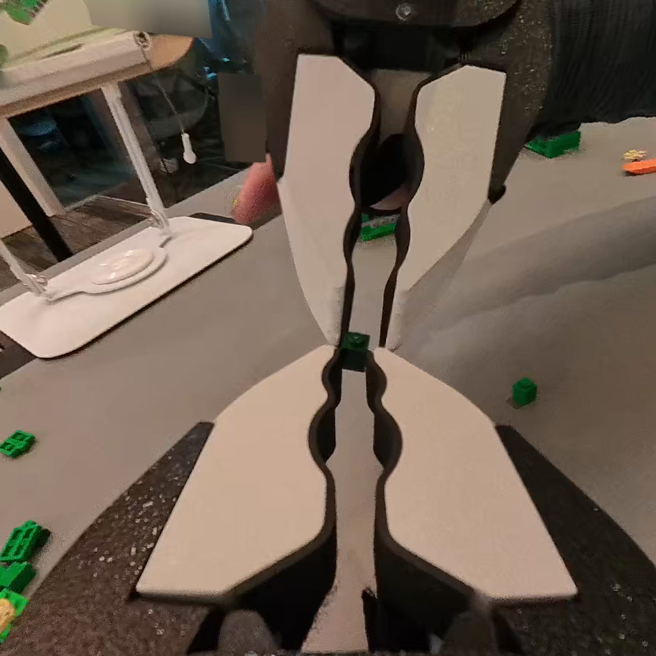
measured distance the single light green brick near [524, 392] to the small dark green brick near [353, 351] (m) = 0.11
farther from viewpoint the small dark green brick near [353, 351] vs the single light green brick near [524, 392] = single light green brick
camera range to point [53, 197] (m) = 3.47
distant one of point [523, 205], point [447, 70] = point [523, 205]
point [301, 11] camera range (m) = 0.16
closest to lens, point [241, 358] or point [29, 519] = point [29, 519]
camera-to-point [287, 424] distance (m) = 0.09
